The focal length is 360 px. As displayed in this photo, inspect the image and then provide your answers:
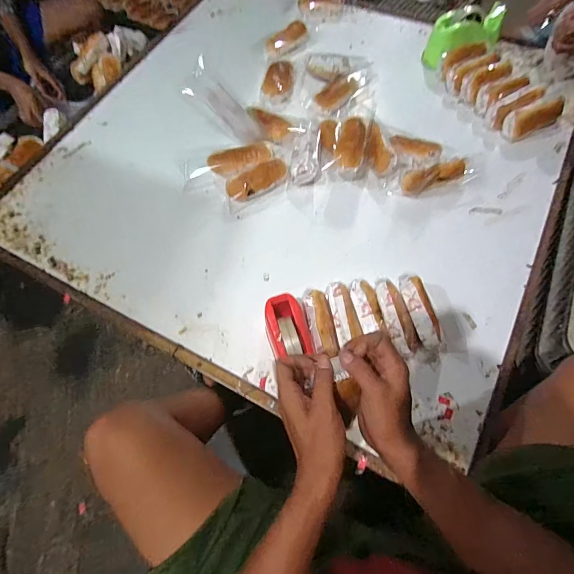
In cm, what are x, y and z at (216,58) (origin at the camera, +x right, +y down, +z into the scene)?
(-19.9, -64.8, 102.6)

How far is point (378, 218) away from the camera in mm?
819

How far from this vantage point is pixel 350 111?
924 millimetres

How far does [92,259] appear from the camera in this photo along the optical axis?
0.820 m

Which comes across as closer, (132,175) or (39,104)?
(132,175)

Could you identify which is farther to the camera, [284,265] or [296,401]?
[284,265]

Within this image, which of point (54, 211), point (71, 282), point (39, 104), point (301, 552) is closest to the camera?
point (301, 552)

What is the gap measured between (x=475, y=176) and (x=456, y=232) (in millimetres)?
163

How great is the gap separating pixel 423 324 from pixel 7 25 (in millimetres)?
1476

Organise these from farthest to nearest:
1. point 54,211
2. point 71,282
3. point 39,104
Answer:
point 39,104, point 54,211, point 71,282

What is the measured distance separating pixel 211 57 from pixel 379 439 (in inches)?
42.48

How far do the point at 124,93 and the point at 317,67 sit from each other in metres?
0.538

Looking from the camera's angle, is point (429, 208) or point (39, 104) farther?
point (39, 104)

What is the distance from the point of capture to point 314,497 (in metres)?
0.352

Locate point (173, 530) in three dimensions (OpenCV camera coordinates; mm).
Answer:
(-147, 314, 466)

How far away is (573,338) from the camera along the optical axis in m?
0.620

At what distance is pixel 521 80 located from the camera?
912 mm

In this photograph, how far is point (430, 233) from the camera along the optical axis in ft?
2.626

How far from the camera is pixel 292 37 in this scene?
1.075 metres

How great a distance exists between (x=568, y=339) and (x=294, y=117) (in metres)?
0.766

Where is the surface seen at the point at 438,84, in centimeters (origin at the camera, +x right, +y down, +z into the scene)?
(41.6, -55.5, 99.2)

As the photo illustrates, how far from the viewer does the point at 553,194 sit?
827mm

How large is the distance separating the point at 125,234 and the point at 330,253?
47.6 centimetres
